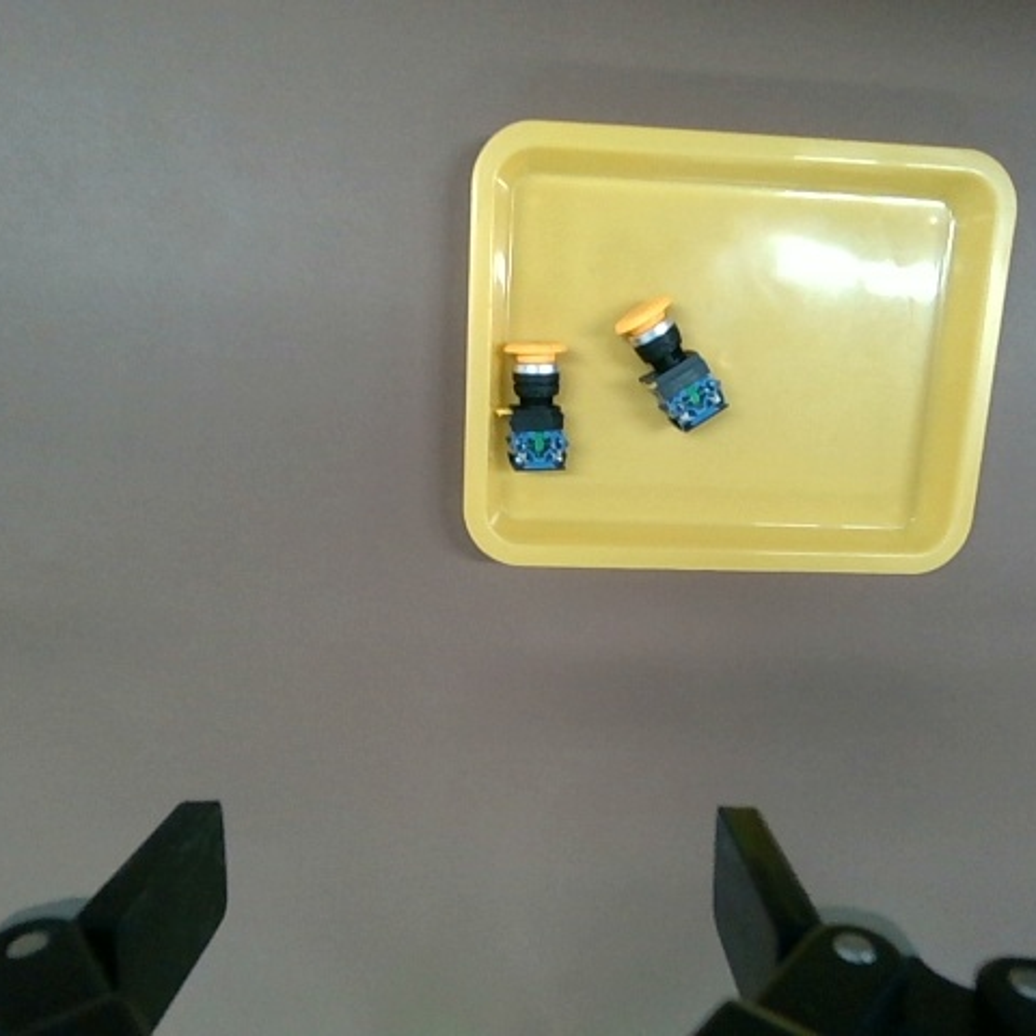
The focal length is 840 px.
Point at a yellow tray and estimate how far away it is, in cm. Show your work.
Position in the image: (832, 270)
Edge pixels: (468, 339), (992, 368)
Span in pixels = sqrt((992 - 468)**2 + (368 - 339)**2) = 525 px
Physical span ~ 33.6 cm
Distance from the camera = focal length * physical span / span in pixels = 840 * 33.6 / 525 = 53.8 cm
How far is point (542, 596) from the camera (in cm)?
56.7
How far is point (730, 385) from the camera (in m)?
0.547
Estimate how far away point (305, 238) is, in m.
0.509
